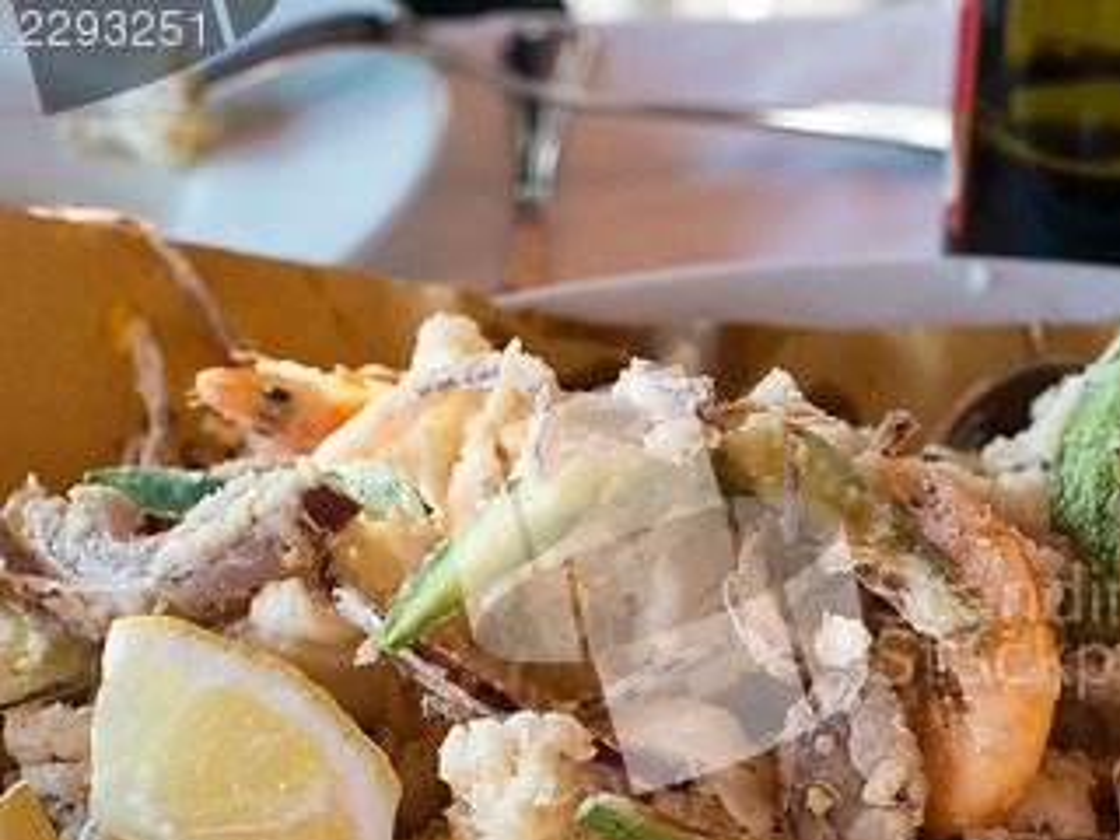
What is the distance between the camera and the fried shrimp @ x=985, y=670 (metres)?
0.435 m
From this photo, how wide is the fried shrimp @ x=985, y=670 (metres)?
0.018 m
